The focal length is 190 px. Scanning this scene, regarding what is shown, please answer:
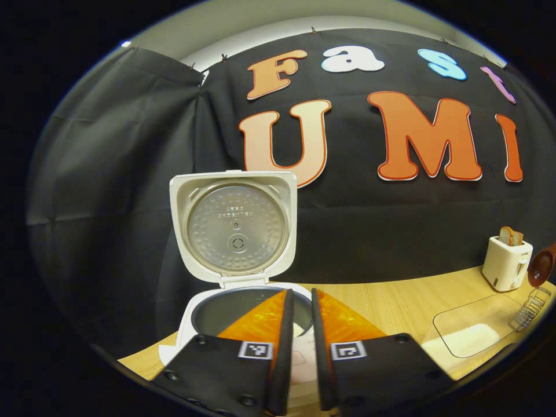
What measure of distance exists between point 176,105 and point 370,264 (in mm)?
1094

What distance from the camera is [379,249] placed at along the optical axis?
48.8 cm

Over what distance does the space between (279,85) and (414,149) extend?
522 millimetres

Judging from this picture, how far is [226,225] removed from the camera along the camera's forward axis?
0.337 m

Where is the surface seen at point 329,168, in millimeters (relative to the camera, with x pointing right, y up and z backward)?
(141, 125, -485)

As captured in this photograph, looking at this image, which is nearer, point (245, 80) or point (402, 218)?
point (402, 218)

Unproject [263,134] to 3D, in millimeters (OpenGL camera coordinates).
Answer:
(-55, 278, -572)

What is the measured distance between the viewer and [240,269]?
14.20 inches

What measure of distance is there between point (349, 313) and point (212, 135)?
844mm

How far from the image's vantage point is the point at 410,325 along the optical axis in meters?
0.275

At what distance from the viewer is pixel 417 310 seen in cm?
32.0

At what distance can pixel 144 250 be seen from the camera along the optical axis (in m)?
0.519

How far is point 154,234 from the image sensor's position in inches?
22.09

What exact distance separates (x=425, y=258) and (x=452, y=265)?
0.134 meters

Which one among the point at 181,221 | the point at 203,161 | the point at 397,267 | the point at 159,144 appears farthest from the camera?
the point at 203,161

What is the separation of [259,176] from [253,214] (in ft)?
0.268

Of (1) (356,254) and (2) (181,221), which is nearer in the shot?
(2) (181,221)

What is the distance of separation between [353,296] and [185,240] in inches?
20.28

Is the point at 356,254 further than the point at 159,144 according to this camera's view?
No

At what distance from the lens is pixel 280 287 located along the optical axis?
0.345m

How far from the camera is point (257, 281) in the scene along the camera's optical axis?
36.5 cm

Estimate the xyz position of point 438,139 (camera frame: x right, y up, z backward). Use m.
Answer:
(0.410, 0.212, -0.317)

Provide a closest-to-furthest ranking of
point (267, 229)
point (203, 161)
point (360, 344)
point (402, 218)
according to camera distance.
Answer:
point (360, 344) → point (267, 229) → point (402, 218) → point (203, 161)
